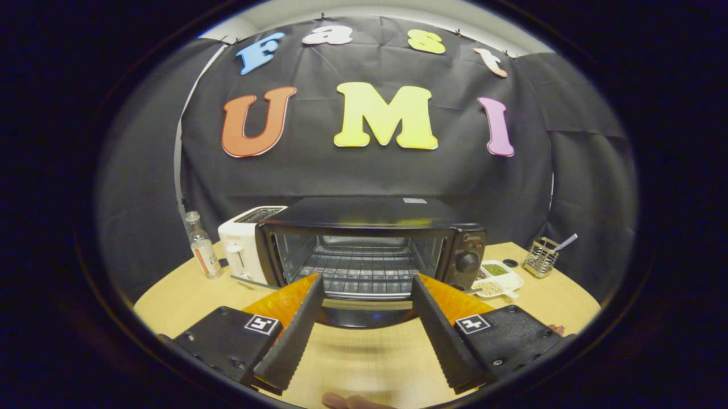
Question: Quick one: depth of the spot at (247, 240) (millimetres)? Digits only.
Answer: 280

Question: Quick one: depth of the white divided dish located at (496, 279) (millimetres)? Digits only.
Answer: 316

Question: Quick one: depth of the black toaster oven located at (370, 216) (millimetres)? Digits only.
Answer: 271

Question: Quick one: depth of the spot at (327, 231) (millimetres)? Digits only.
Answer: 228

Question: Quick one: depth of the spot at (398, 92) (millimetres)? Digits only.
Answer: 532

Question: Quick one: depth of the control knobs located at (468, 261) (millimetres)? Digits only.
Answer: 223

